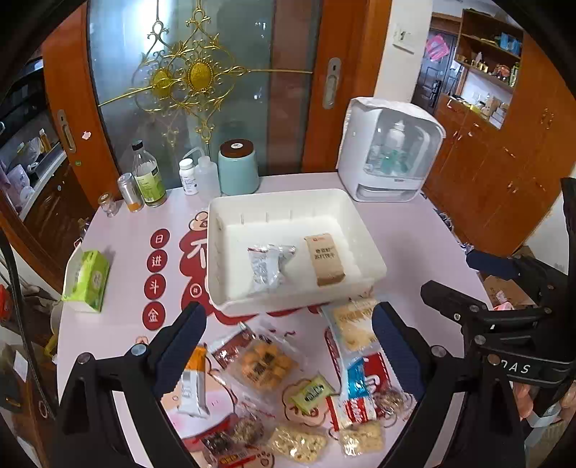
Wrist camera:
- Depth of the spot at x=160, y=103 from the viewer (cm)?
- Approx. 42.8 centimeters
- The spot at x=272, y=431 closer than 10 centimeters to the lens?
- No
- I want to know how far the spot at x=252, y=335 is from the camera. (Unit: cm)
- Approx. 36.4 centimeters
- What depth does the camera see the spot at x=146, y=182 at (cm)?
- Approx. 47.9 centimeters
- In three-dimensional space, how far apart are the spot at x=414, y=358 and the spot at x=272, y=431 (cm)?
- Approx. 33.7 centimeters
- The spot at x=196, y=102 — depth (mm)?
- Approx. 453 millimeters
